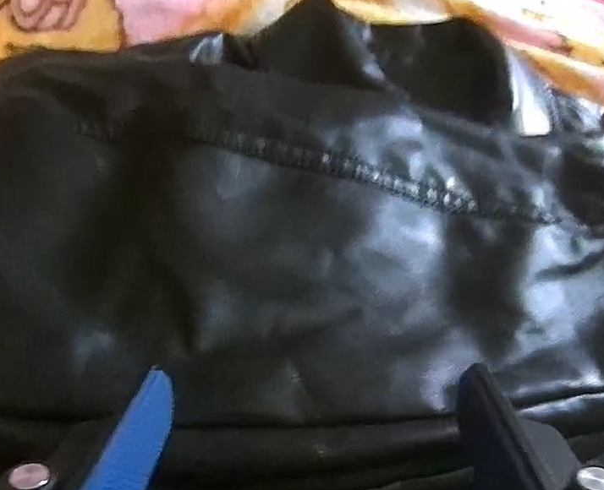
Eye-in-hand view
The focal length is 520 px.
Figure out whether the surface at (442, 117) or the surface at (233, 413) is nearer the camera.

The surface at (233, 413)

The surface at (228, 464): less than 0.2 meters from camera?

Yep

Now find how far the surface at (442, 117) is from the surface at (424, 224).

0.064 meters

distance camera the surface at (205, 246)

0.163 meters

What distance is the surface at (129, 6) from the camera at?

0.315 meters

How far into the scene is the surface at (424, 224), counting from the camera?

0.203 meters

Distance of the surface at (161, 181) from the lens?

0.173 meters

